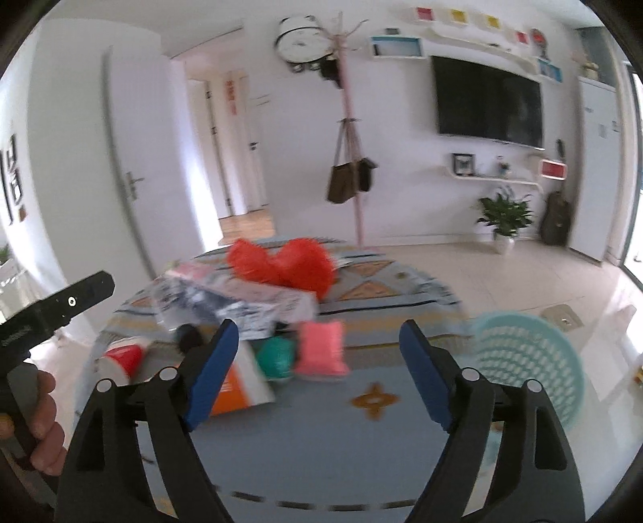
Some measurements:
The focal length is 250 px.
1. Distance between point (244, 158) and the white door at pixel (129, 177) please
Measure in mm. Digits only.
2119
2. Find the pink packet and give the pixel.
(324, 348)
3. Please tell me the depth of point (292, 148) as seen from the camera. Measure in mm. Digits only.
1650
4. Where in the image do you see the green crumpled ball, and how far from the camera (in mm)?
(275, 356), 228 mm
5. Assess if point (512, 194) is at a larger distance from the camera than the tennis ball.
not found
